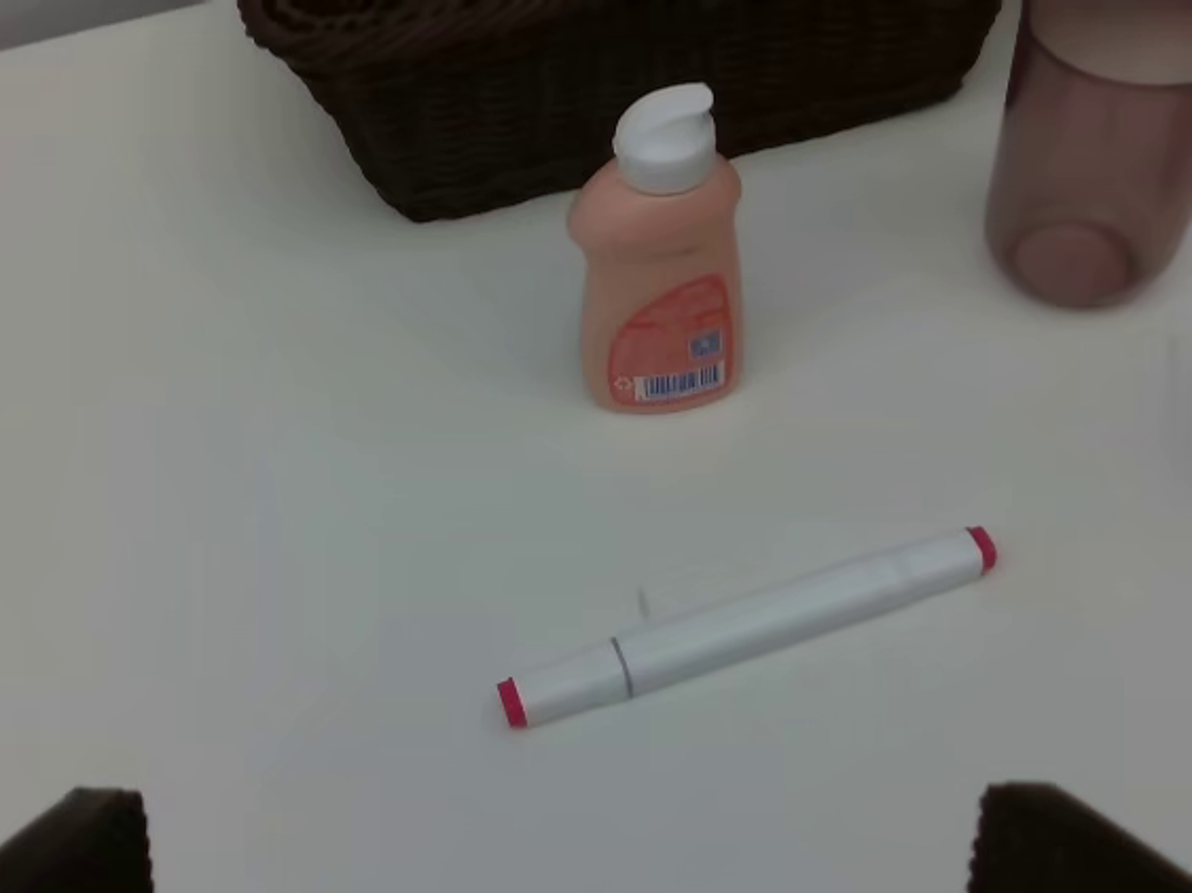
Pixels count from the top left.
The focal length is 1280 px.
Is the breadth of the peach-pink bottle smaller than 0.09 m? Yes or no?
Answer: yes
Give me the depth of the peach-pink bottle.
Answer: approximately 0.389 m
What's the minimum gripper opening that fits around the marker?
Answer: approximately 0.017 m
